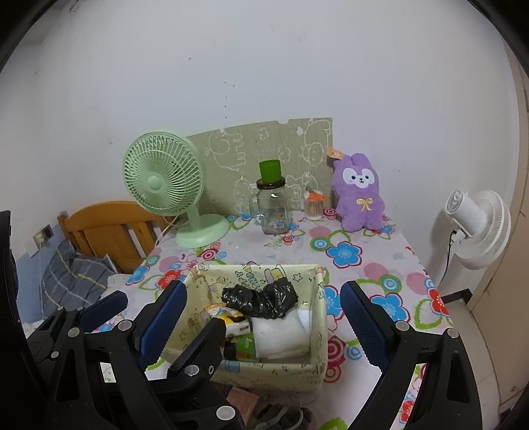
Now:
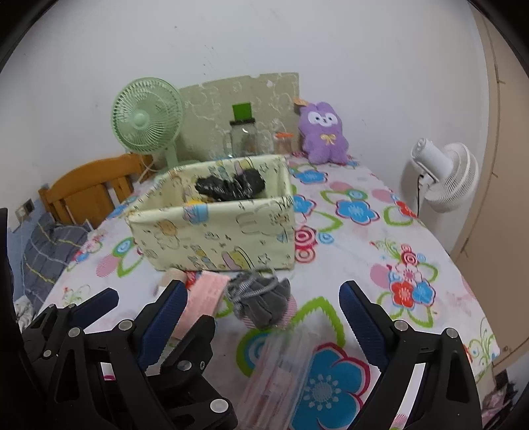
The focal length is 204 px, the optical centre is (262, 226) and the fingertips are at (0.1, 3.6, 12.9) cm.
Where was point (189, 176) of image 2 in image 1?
[215, 276]
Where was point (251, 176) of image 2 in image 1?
[283, 292]
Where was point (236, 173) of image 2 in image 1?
[266, 280]
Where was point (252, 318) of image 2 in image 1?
out of view
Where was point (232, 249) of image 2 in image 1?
[263, 384]
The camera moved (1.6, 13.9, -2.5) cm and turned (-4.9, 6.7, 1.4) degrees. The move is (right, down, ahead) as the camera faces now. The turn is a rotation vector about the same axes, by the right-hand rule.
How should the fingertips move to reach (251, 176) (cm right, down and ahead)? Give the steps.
In image 1: (283, 292)
Lens distortion: small
With the camera's turn undone = (283, 292) rotated by (4.9, -6.7, -1.4) degrees = (260, 273)
Disparity in y = 273 − 176 = 97 px
Pixels from centre = 273 − 226 = 47 px
Depth = (focal length × move down − pixels from centre × move ahead) ÷ disparity = (204 × 13.9 − 47 × (-2.5)) ÷ 97 = (2835.6 − (-117.5)) ÷ 97 = 2953.1 ÷ 97 = 30.4 cm
Right of the camera ≈ -1.8 cm
Down from the camera ≈ -7.7 cm
Offset = (right, down, depth) − fingertips = (-1.8, -7.7, 30.4) − (0.1, 3.6, 12.9) = (-1.9, -11.3, 17.5) cm
Is that point where the fingertips would close? no
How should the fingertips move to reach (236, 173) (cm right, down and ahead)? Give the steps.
In image 1: (266, 280)
Lens distortion: small
With the camera's turn undone = (266, 280) rotated by (4.9, -6.7, -1.4) degrees = (243, 262)
Disparity in y = 262 − 173 = 89 px
Pixels from centre = 262 − 226 = 36 px
Depth = (focal length × move down − pixels from centre × move ahead) ÷ disparity = (204 × 13.9 − 36 × (-2.5)) ÷ 89 = (2835.6 − (-90)) ÷ 89 = 2925.6 ÷ 89 = 32.9 cm
Right of the camera ≈ -4.4 cm
Down from the camera ≈ -8.9 cm
Offset = (right, down, depth) − fingertips = (-4.4, -8.9, 32.9) − (0.1, 3.6, 12.9) = (-4.5, -12.5, 20.0) cm
Is that point where the fingertips would close? no
